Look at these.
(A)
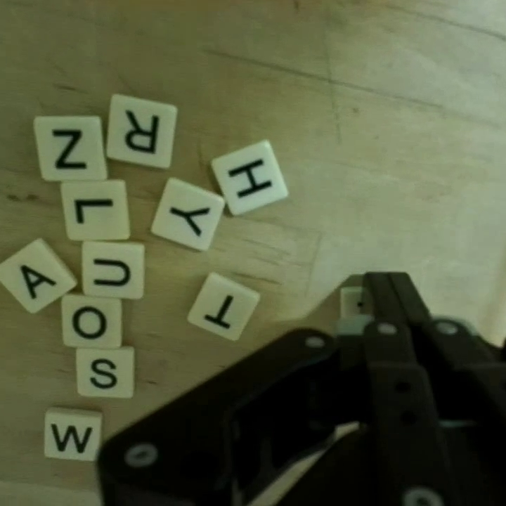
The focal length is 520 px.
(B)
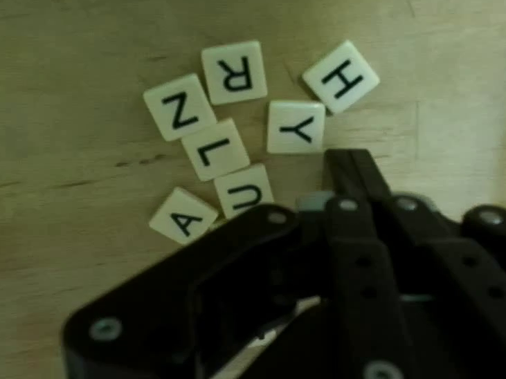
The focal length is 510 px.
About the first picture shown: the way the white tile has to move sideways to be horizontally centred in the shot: right.
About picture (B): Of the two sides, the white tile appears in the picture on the right.
